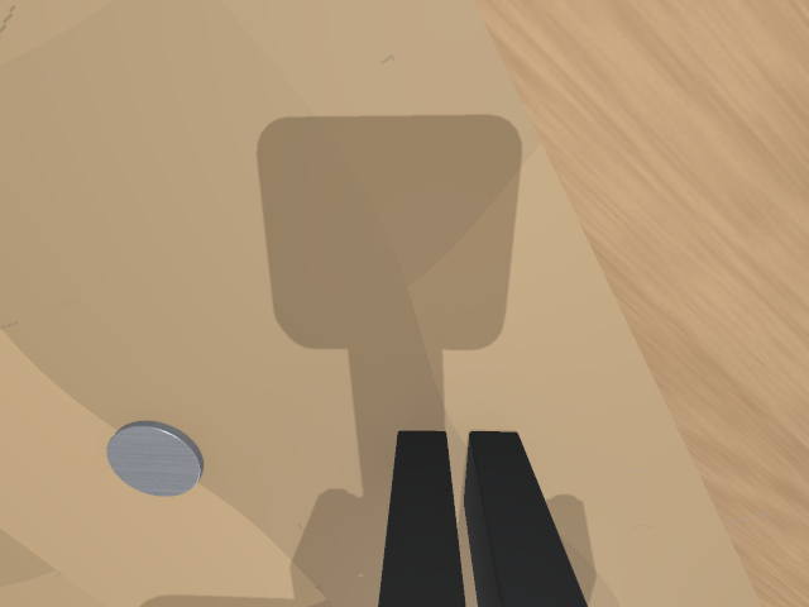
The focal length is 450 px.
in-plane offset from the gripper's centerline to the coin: left 2.4 in, up 0.1 in
